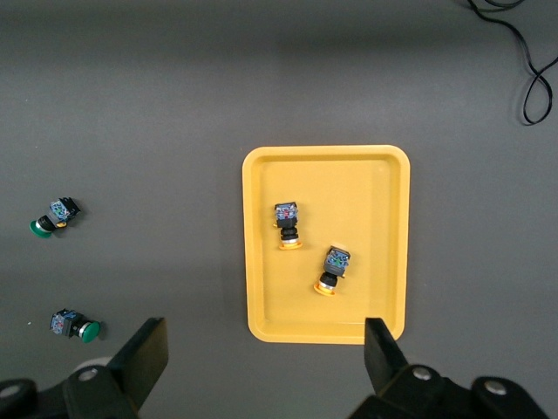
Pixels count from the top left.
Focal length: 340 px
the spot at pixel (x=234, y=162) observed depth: 58 cm
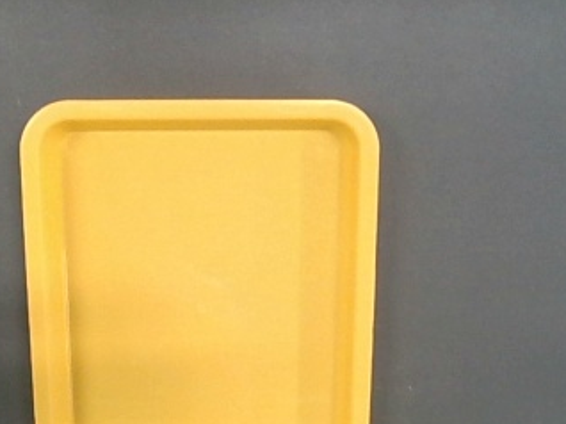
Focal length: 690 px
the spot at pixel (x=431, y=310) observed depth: 58 cm
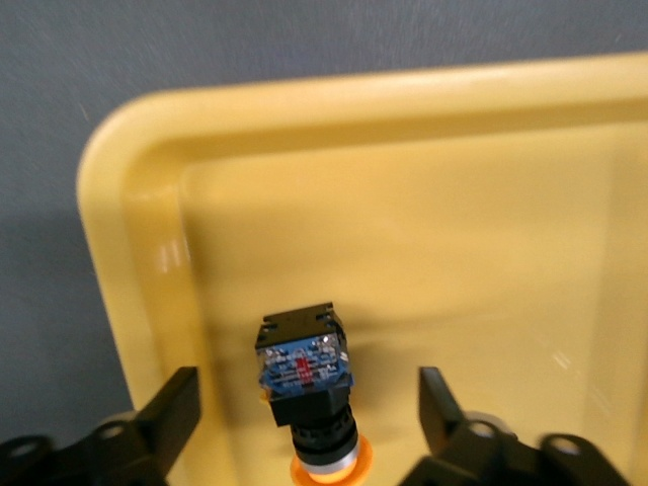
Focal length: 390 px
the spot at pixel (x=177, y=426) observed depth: 13 cm
